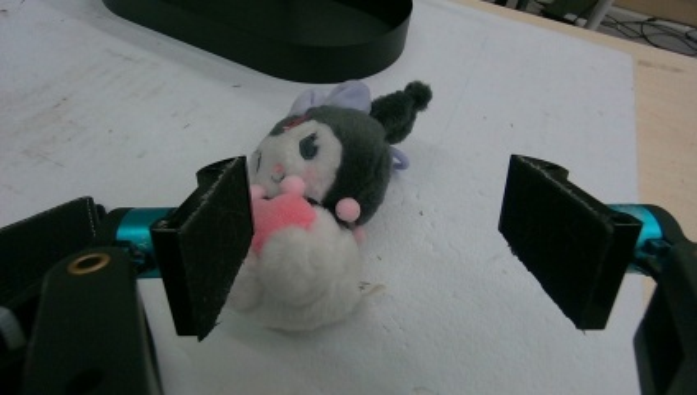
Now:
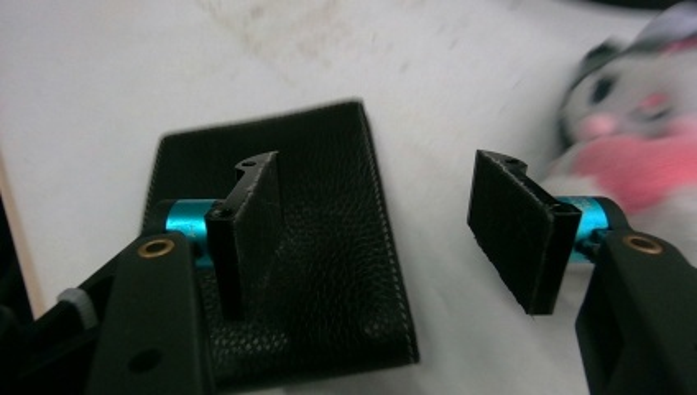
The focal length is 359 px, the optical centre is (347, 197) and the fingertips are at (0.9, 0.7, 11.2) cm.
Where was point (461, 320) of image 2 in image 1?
[203, 362]
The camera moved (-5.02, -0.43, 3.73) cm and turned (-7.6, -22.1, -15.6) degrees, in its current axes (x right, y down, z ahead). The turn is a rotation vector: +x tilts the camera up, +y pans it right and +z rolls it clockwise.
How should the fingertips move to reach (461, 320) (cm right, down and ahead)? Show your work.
Match in image 1: (203, 362)
Lens distortion: small
Corrected for the turn = (203, 362) rotated by (7.6, 22.1, 15.6) degrees = (323, 275)
Parallax in x = 323 − 461 = -138 px
Pixels from centre = 323 − 347 = -24 px
Depth = (focal length × move right − pixels from centre × move ahead) ÷ parallax = (359 × (-5.02) − (-24) × 3.73) ÷ (-138) = (-1802.18 − (-89.52)) ÷ (-138) = -1712.66 ÷ (-138) = 12.4 cm
Right of the camera = (x − centre x) × depth ÷ focal length = (461 − 347) × 12.4 ÷ 359 = 3.9 cm
Down from the camera = (y − centre y) × depth ÷ focal length = (320 − 197) × 12.4 ÷ 359 = 4.2 cm
From the fingertips = (right, down, depth) − fingertips = (3.9, 4.2, 12.4) − (0.9, 0.7, 11.2) = (3.0, 3.5, 1.2) cm
Between the fingers? no
